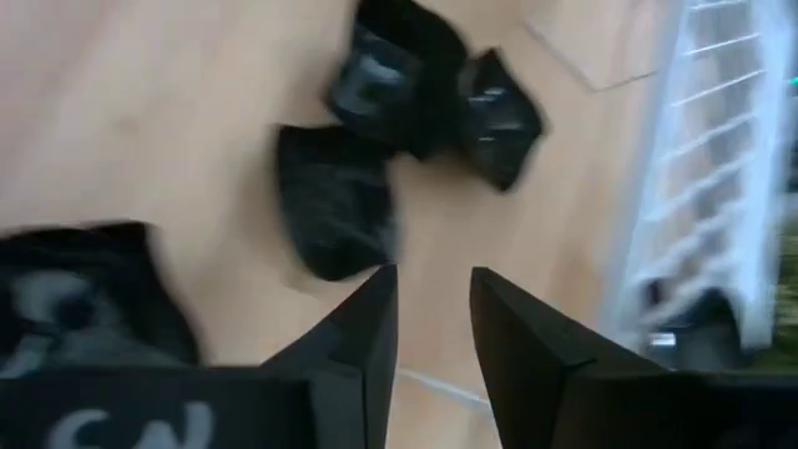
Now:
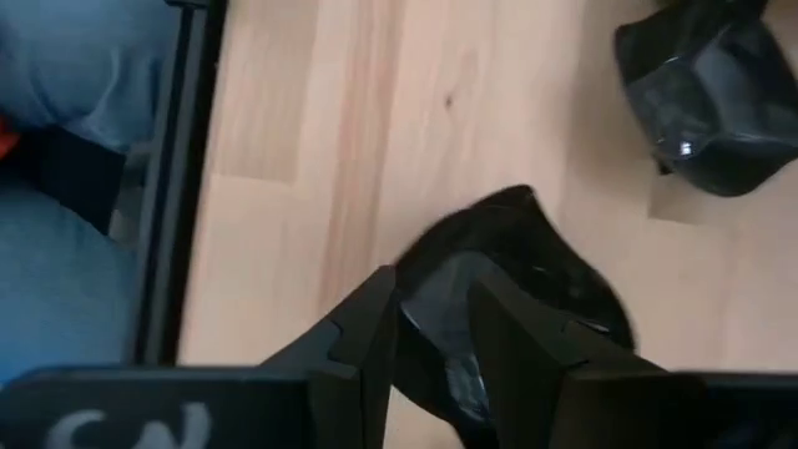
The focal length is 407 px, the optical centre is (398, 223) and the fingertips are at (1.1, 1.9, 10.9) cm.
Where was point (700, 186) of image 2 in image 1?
[311, 269]
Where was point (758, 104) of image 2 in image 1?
[369, 223]
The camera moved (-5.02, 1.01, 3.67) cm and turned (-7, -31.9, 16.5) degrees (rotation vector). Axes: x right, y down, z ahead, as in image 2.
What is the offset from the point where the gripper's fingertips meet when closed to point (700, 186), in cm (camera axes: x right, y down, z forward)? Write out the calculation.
In image 1: (311, 269)
Lens distortion: small
Corrected for the turn = (311, 269) rotated by (7, 31.9, -16.5) degrees = (552, 209)
Disparity in x = 552 - 700 = -148 px
Pixels from centre = 552 - 398 = 154 px
Depth = (focal length · move right - pixels from centre · move ahead) / disparity = (407 · (-5.02) - 154 · 3.67) / (-148) = (-2043.14 - 565.18) / (-148) = -2608.32 / (-148) = 17.6 cm
Right of the camera = (x - centre x) · depth / focal length = (700 - 398) · 17.6 / 407 = 13.1 cm
Down from the camera = (y - centre y) · depth / focal length = (186 - 223) · 17.6 / 407 = -1.6 cm
From the fingertips = (right, down, depth) - fingertips = (13.1, -1.6, 17.6) - (1.1, 1.9, 10.9) = (12.0, -3.5, 6.7) cm
Would closing now pinch that exact spot? no
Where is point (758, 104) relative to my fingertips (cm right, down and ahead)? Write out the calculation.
In image 1: (369, 223)
Lens distortion: small
Corrected for the turn = (369, 223) rotated by (7, 31.9, -16.5) degrees = (604, 142)
Disparity in x = 604 - 758 = -154 px
Pixels from centre = 604 - 398 = 206 px
Depth = (focal length · move right - pixels from centre · move ahead) / disparity = (407 · (-5.02) - 206 · 3.67) / (-154) = (-2043.14 - 756.02) / (-154) = -2799.16 / (-154) = 18.2 cm
Right of the camera ≈ 16.3 cm
Down from the camera ≈ -5.4 cm
From the fingertips = (right, down, depth) - fingertips = (16.3, -5.4, 18.2) - (1.1, 1.9, 10.9) = (15.2, -7.3, 7.3) cm
Would closing now pinch that exact spot? no
